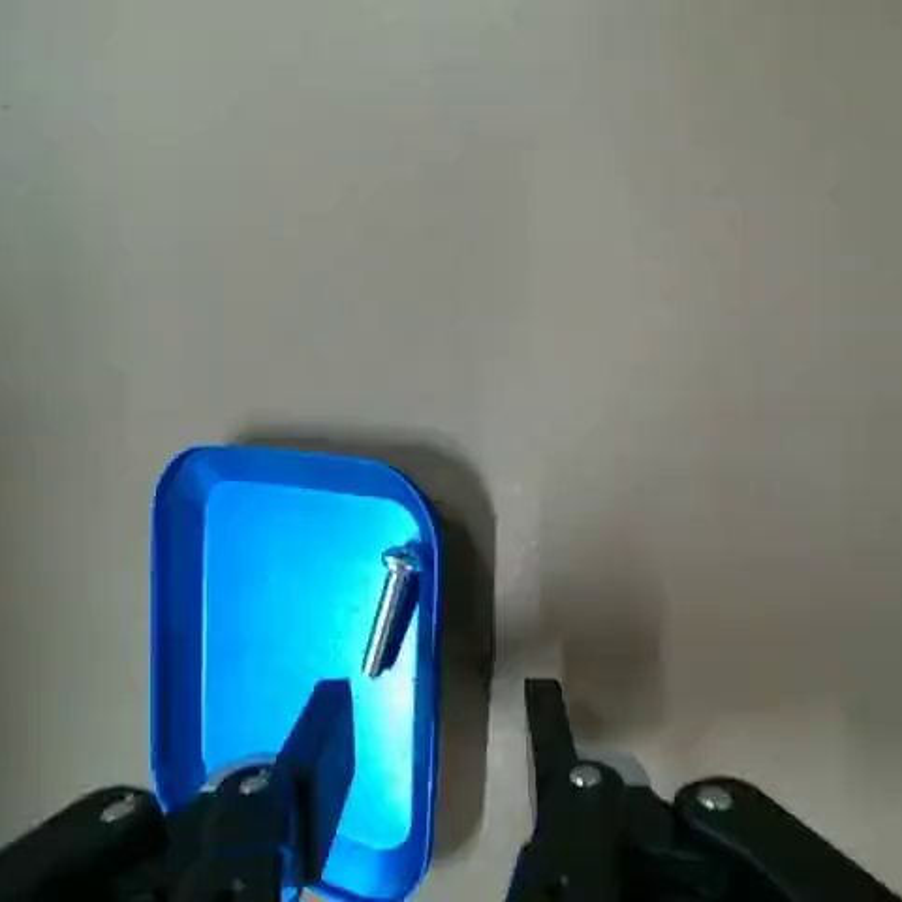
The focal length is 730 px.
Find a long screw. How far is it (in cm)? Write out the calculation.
Pixel: (391, 609)
Edges: (378, 675), (403, 547)
Apparent span = √((403 - 378)² + (675 - 547)²) = 130 px
True span ≈ 3.2 cm
Depth = focal length × true span / apparent span = 730 × 3.2 / 130 = 18.0 cm
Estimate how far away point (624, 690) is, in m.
0.157
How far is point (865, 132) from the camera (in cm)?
13.2
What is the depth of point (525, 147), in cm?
16.1
